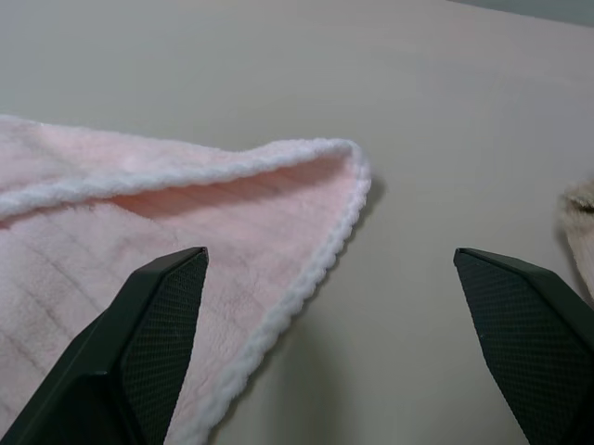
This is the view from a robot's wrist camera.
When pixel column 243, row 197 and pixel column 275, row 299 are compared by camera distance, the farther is pixel column 243, row 197.
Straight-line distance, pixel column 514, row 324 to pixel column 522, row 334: 0.3 cm.
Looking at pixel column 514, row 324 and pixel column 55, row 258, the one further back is pixel column 55, row 258.
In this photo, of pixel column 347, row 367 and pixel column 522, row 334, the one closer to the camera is pixel column 522, row 334.
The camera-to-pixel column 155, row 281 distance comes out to 7.1 cm.
